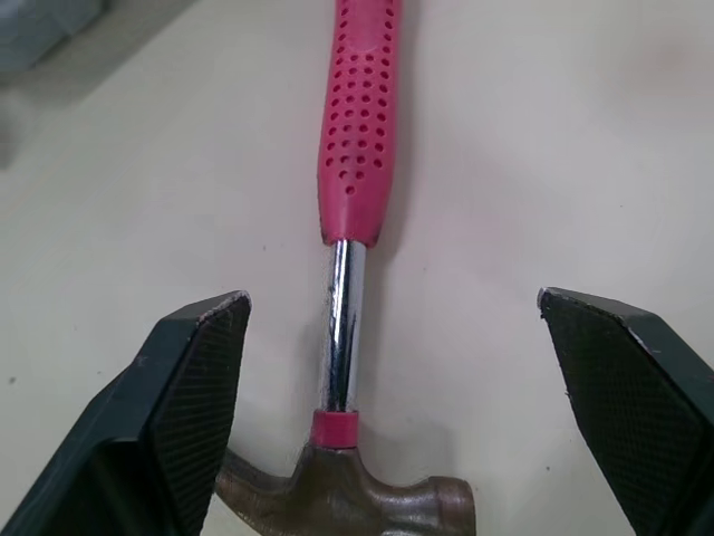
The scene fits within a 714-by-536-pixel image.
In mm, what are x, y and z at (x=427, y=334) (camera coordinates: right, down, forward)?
(19, 19, 126)

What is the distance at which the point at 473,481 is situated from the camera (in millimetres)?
117

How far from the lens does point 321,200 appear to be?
0.12 m

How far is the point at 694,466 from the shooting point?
0.06 meters

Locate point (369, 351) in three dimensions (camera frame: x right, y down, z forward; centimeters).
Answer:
(0.3, 2.4, 12.5)

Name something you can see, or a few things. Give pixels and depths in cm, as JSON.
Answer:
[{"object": "hammer", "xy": [354, 135], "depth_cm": 12.5}]

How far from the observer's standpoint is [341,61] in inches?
5.32

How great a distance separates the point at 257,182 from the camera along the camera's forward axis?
13.7 cm

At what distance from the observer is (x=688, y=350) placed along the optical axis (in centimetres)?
6.6

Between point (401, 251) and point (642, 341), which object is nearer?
point (642, 341)

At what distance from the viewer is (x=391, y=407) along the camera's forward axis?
4.81 inches

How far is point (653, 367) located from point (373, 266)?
80 millimetres

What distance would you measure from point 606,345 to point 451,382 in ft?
0.18

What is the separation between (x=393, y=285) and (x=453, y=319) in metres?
0.02

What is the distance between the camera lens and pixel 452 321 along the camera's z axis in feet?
0.42

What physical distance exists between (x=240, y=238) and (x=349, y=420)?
6.3 centimetres

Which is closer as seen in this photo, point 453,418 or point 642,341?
point 642,341
